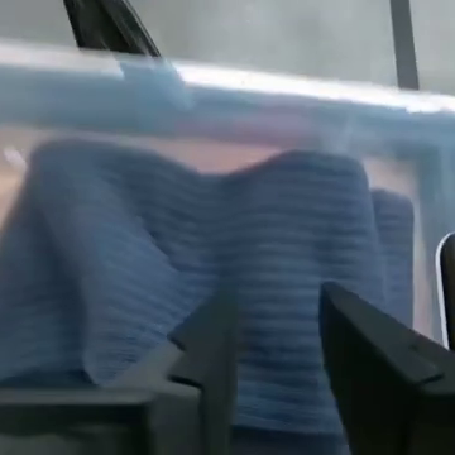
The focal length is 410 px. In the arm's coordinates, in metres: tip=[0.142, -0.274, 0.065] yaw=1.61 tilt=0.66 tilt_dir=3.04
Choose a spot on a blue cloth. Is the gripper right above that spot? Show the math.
Blue cloth: at (211, 253)
Where the gripper would land: (268, 306)
Gap right in the image ~ -0.018 m
Gap up in the image ~ 0.020 m
Image right, in the arm's axes = (cos(yaw), sin(yaw)) = (cos(1.61), sin(1.61)) = (-0.039, 0.999)
Image up, in the arm's axes = (-sin(yaw), cos(yaw)) = (-0.999, -0.039)
Move = gap right * image right + gap up * image up = -0.018 * (-0.039, 0.999) + 0.020 * (-0.999, -0.039) = (-0.019, -0.019) m
Target = tip + move = (0.142, -0.274) + (-0.019, -0.019) = (0.123, -0.293) m
Length of the move = sqrt((-0.019)**2 + (-0.019)**2) = 0.027 m
Lined up (within 0.02 m)? 0.027 >= 0.02, so no
